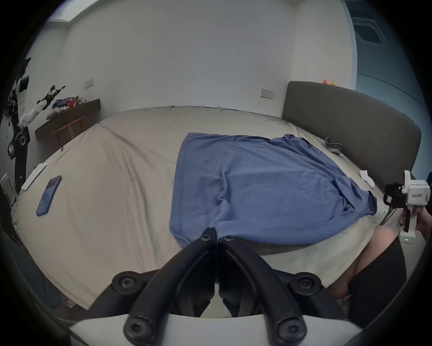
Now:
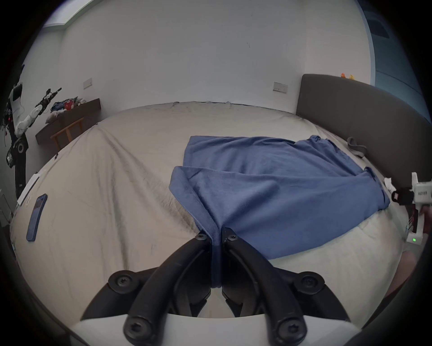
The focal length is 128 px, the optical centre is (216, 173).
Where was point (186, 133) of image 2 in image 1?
[183, 131]
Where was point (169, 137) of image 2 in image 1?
[170, 133]
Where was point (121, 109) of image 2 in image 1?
[120, 110]
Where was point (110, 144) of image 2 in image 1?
[120, 138]
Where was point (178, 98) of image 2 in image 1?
[174, 102]
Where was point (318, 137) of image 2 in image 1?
[291, 135]
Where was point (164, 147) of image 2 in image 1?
[167, 140]
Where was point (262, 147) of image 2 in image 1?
[242, 142]
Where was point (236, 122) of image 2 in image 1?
[224, 124]
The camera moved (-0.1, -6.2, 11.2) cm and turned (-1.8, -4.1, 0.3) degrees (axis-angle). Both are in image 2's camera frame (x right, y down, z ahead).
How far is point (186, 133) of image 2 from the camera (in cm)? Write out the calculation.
In image 1: (183, 131)
Lens distortion: small
Without the rotation = (183, 131) rotated by (1.8, 4.1, -0.3) degrees = (192, 127)
Disparity in x = 192 - 186 = 6 px, too small to triangulate
Depth by eye ~ 43.0 cm
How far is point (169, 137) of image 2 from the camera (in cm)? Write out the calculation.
In image 1: (170, 133)
Lens distortion: small
Without the rotation = (170, 133) rotated by (1.8, 4.1, -0.3) degrees = (179, 130)
Disparity in x = 179 - 169 = 10 px
Pixels from centre = 179 - 216 = -37 px
Depth = (focal length * move right - pixels from centre * move ahead) / disparity = (128 * (-0.1) - (-37) * 11.2) / 10 = (-12.8 - (-414.4)) / 10 = 401.6 / 10 = 40.2 cm
